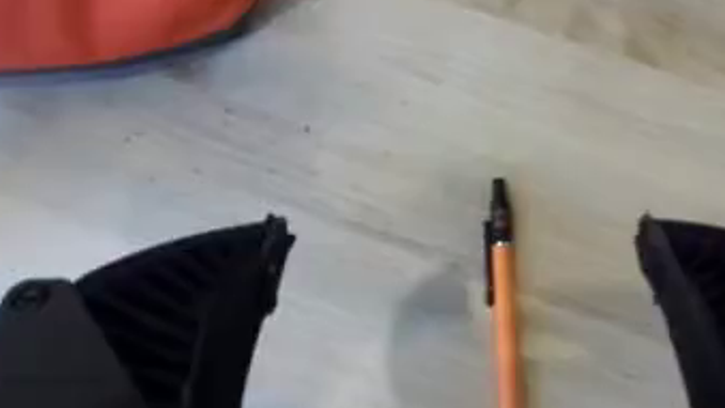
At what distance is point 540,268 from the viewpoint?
40.1 centimetres

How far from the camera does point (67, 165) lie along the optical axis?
0.45 meters

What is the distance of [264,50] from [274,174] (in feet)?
0.23

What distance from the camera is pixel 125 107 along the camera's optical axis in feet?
1.48

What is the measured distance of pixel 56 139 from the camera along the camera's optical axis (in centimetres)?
45.6

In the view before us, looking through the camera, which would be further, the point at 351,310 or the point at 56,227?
the point at 56,227

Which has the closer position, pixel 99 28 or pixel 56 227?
pixel 99 28

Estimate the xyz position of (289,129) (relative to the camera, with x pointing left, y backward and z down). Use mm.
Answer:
(39, -434, -41)

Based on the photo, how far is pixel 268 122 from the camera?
1.431ft

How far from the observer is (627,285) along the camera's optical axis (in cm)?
39.3

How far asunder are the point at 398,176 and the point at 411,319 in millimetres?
76

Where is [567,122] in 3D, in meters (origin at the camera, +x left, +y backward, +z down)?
(-0.111, -0.413, -0.044)

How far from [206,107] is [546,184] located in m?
0.19

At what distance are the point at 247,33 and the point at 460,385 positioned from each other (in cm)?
22.6

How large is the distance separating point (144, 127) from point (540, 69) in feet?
0.72

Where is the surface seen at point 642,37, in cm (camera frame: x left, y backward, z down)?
(-15.5, -41.6, -9.2)

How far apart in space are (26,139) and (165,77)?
0.09 meters

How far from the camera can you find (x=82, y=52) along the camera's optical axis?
1.385 feet

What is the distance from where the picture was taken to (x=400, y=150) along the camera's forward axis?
423 millimetres

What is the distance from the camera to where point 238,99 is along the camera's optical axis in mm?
441
